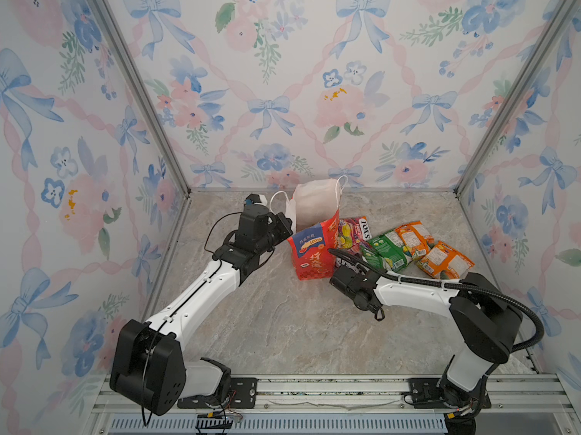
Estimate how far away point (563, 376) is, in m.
0.762
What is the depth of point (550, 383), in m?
0.792
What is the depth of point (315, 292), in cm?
93.6
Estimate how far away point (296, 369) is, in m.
0.796
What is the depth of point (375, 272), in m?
0.634
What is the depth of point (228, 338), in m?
0.846
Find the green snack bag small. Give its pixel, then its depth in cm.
(390, 245), 102.2 cm
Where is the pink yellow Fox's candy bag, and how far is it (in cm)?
(353, 232), 106.3 cm
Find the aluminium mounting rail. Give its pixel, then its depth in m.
(286, 406), 0.741 m
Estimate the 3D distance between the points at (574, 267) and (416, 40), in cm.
74.3
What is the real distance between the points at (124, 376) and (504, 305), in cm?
61.6
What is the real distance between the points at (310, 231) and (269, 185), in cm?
53.1
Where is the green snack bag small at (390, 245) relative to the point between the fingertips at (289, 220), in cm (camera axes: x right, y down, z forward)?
34.7, 9.1, 19.2
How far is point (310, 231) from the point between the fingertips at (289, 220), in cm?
8.0
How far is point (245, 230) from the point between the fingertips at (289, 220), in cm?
22.9
